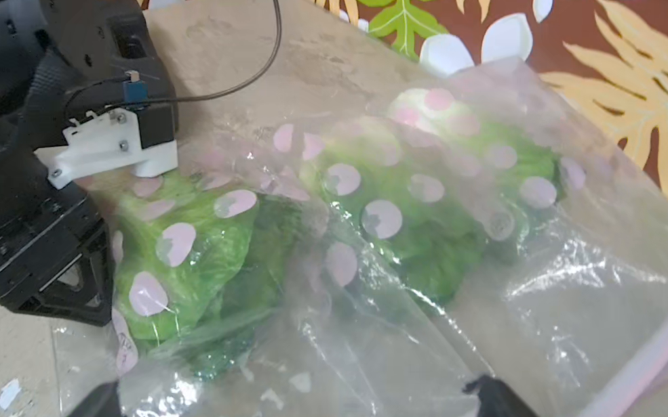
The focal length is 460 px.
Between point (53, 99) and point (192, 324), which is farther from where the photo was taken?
point (192, 324)

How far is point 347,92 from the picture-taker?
1.924 feet

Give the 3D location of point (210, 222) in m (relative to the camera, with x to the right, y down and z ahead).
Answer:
(-0.079, 0.007, 0.288)

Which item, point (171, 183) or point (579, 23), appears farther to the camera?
point (579, 23)

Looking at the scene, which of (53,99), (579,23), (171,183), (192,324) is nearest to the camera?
(53,99)

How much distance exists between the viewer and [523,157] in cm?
39.4

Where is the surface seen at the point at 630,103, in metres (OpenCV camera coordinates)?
(0.336, -0.115, 0.541)

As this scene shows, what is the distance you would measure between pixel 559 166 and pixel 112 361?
0.37 metres

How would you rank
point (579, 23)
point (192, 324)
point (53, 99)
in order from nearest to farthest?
1. point (53, 99)
2. point (192, 324)
3. point (579, 23)

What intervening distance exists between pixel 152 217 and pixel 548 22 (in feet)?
1.69

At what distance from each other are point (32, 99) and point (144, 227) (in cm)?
11.2

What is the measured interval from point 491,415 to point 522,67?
473 millimetres

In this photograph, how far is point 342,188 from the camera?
0.35 m

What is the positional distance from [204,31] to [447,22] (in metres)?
0.36

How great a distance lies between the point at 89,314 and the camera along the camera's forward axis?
0.963 ft

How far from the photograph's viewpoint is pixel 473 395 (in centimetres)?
31.7

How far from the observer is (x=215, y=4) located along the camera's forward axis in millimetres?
712

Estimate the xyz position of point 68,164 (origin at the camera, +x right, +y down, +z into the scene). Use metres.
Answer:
(-0.163, -0.025, 0.265)

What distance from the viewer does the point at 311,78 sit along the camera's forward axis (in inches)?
23.57

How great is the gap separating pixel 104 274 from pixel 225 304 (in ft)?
0.27

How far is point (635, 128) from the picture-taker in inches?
21.61

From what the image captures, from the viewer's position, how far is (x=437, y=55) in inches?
26.97
